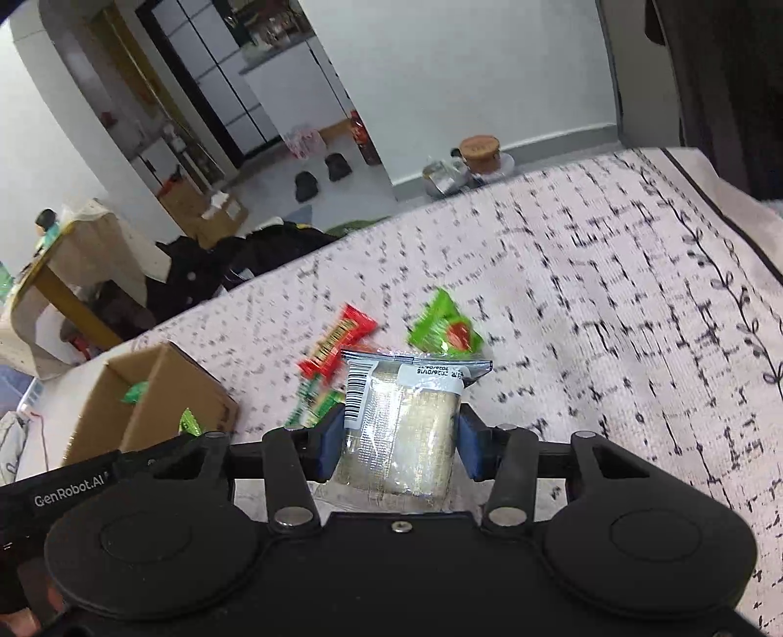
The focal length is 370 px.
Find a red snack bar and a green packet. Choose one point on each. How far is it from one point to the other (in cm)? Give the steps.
Red snack bar: at (355, 326), depth ~ 30.3 cm
Green packet: at (441, 330), depth ~ 23.8 cm
Difference in the image plane ~ 6.5 cm
Depth difference = 30.3 - 23.8 = 6.5 cm
Straight-line distance = sqrt(difference in the image plane**2 + depth difference**2) = sqrt(6.5**2 + 6.5**2) = 9.2 cm
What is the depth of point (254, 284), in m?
0.44
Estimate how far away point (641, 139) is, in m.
0.96
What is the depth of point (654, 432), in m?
0.15
